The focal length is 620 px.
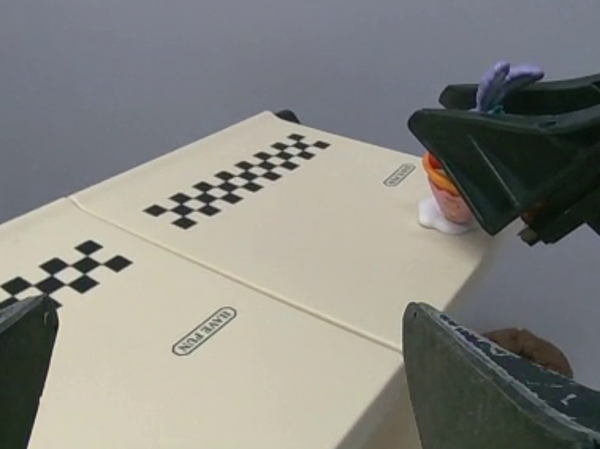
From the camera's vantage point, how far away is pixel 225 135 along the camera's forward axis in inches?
20.18

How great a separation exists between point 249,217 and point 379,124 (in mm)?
335

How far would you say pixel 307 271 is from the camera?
1.141 feet

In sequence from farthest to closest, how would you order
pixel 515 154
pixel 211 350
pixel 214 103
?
1. pixel 214 103
2. pixel 515 154
3. pixel 211 350

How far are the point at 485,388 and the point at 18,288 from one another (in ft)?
0.906

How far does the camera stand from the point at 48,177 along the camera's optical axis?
0.679m

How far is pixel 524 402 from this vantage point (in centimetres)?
8.7

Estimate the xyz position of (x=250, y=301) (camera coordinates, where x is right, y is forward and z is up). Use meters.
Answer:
(-0.026, 0.319, -0.040)

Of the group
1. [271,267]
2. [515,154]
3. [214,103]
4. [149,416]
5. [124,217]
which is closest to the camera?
[149,416]

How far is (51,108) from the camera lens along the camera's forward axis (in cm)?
63.9

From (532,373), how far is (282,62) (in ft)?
1.917

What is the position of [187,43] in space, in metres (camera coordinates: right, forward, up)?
(-0.114, 0.624, 0.184)

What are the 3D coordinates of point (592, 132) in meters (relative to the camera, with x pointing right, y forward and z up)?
(0.132, 0.290, 0.042)

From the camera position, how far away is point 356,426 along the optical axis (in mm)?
251

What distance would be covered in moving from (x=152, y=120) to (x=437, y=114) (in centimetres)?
39.6

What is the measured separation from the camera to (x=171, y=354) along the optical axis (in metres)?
0.279

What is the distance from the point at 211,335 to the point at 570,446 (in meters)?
0.234

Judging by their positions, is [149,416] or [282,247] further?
[282,247]

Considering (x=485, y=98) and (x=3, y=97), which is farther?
(x=3, y=97)

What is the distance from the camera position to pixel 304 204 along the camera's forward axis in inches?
16.56

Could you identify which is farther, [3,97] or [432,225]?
[3,97]

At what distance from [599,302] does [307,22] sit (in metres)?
0.535

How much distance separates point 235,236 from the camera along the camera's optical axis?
37.6cm
